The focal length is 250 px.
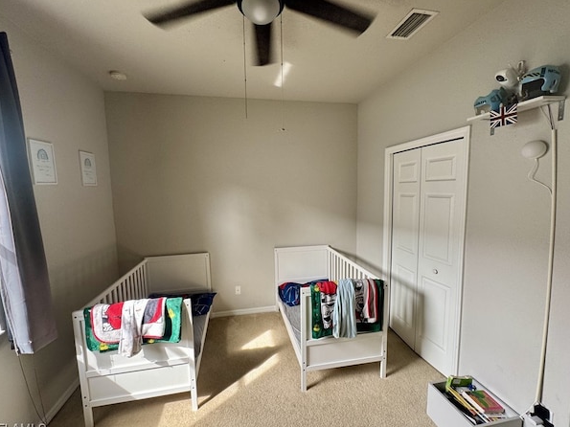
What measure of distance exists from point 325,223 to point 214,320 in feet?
5.94

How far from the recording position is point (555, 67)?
122 cm

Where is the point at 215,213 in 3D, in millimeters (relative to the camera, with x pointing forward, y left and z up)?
(2955, 831, 6)

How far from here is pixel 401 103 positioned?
7.76 feet

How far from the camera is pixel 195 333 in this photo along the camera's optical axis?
2150mm

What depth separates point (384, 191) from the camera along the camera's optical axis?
8.84 ft

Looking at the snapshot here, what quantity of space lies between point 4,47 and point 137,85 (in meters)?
1.25

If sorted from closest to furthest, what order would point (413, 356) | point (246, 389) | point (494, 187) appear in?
point (494, 187)
point (246, 389)
point (413, 356)

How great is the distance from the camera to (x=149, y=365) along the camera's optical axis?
1653mm

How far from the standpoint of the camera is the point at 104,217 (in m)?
2.53

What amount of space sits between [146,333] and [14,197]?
1.05m

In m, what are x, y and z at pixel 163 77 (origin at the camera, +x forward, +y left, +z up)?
(2.32, 1.14, 1.28)

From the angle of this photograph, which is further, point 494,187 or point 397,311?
point 397,311

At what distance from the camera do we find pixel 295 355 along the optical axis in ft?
7.72

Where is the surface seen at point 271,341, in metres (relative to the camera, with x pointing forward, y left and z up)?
(2.57, 0.14, -1.31)

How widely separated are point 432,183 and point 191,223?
8.15 feet

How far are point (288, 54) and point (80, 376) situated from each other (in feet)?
8.86

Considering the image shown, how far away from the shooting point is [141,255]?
2832mm

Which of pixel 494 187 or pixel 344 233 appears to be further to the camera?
pixel 344 233

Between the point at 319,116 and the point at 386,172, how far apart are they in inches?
43.0

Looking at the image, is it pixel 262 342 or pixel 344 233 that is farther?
pixel 344 233

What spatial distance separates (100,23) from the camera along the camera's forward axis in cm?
157

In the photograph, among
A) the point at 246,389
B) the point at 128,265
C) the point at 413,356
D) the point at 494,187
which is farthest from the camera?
the point at 128,265
